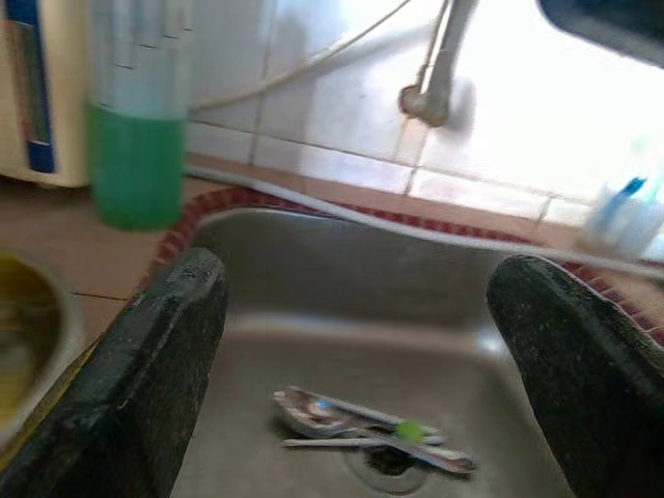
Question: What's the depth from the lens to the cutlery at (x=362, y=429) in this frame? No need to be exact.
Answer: about 38 cm

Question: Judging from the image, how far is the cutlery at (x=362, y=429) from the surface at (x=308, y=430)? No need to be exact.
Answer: about 5 cm

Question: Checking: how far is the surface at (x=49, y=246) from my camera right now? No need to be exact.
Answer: about 26 cm

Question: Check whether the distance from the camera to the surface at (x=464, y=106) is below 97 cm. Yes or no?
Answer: yes

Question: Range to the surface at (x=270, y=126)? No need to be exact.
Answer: about 45 cm

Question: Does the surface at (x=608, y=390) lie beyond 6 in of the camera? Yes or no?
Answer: no

